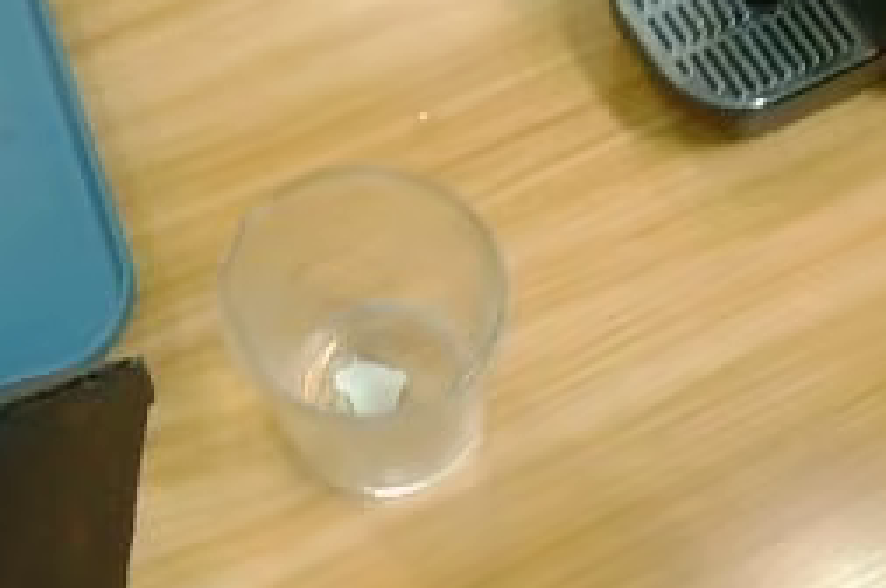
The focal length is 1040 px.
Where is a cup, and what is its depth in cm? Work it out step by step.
Location: (362, 288)
Opposite edges: (323, 478), (389, 174)
Size in pixels = √((389 - 323)² + (478 - 174)²) = 311 px
True size ≈ 9.1 cm
Depth = focal length · true size / size in pixels = 1040 · 9.1 / 311 = 30.4 cm
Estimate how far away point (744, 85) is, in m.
0.356
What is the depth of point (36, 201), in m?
0.348
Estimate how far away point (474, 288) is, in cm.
29.4
